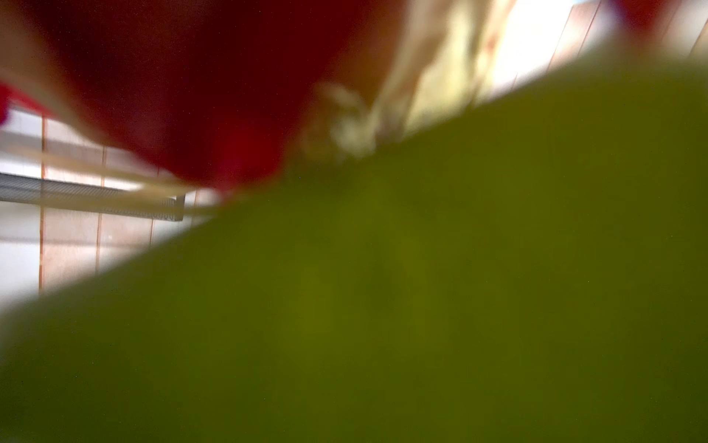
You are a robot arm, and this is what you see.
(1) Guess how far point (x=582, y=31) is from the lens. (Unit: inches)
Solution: Estimated at 23.6 in.
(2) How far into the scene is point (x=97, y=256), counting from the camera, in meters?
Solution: 0.435 m, roughly.
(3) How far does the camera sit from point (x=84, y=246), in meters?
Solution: 0.422 m.
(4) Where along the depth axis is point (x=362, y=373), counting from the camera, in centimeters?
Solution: The camera is 4.4 cm from point (x=362, y=373).
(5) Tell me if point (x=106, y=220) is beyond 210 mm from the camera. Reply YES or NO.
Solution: YES
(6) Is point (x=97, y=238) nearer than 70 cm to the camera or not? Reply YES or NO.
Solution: YES
